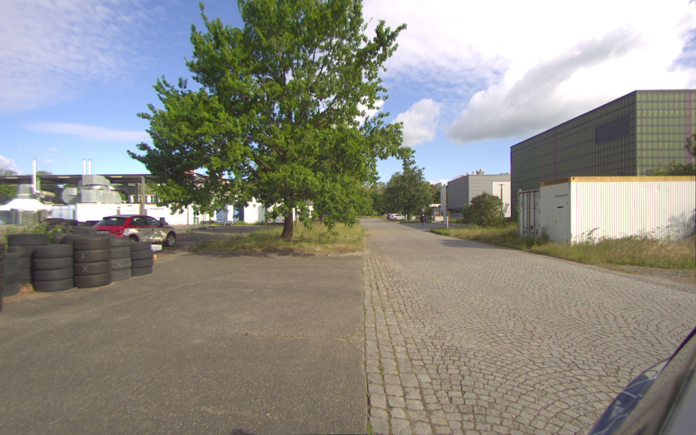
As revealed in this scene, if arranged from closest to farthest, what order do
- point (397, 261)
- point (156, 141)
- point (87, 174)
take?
point (397, 261) → point (156, 141) → point (87, 174)

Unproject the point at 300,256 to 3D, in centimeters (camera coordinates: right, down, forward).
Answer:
(-155, 149, 1293)

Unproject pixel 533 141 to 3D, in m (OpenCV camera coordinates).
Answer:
(23.27, -8.47, 43.94)

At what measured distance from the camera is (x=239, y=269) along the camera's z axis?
969 centimetres

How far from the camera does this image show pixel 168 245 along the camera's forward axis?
16643 mm

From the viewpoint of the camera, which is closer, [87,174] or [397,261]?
[397,261]

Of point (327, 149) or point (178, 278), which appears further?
point (327, 149)

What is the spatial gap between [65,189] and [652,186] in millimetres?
64691

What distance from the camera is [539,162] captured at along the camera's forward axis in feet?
139

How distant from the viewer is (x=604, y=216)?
45.1ft

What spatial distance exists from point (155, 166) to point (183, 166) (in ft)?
3.09

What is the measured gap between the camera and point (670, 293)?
651 cm

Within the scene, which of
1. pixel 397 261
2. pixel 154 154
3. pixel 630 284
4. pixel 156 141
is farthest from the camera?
pixel 156 141

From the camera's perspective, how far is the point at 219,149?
14.1m

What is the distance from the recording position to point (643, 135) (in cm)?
2717

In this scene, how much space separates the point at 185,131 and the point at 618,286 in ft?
38.0

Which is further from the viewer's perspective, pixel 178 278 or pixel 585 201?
pixel 585 201

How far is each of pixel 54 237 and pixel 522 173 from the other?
4918cm

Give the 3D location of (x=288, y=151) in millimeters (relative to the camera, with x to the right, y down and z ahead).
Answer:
(-1954, -2120, 12836)

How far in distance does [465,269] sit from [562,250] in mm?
5121

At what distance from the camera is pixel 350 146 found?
1215cm

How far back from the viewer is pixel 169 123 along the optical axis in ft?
35.7

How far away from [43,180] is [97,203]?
62.5ft
